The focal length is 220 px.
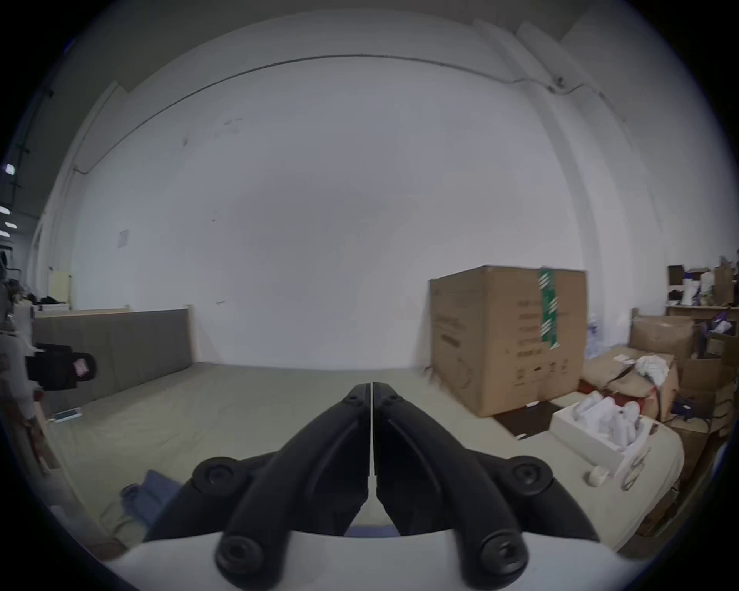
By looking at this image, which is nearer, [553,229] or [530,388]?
[530,388]

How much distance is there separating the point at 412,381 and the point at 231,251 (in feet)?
4.162

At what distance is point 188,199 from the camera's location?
114.8 cm

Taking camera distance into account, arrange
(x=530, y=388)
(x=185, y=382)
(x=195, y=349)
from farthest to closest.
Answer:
(x=195, y=349), (x=185, y=382), (x=530, y=388)

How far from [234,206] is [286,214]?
39.5 centimetres

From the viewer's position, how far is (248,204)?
116.5cm

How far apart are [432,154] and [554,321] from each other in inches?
47.60

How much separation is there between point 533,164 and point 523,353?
1594 millimetres

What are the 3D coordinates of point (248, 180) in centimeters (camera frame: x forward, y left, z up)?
(116.6, 79.5, 75.9)

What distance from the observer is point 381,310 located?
1187mm

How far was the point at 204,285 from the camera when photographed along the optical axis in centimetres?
115.2

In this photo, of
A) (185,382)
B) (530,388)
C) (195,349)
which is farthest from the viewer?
(195,349)

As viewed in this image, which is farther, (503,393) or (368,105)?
(368,105)

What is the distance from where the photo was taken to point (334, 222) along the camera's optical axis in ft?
3.881

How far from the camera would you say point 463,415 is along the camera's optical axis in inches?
24.00

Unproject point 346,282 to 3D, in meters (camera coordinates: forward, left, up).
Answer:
(1.182, 0.124, 0.074)

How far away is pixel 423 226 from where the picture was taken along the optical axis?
3.911 feet

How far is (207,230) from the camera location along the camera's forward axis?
3.786 feet

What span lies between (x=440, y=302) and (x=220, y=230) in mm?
1383

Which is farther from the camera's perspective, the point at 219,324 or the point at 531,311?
the point at 219,324

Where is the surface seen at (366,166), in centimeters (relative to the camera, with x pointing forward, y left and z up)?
(119.1, 1.4, 79.6)

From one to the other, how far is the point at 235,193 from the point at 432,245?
130.3cm

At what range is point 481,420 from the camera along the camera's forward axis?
1.828ft
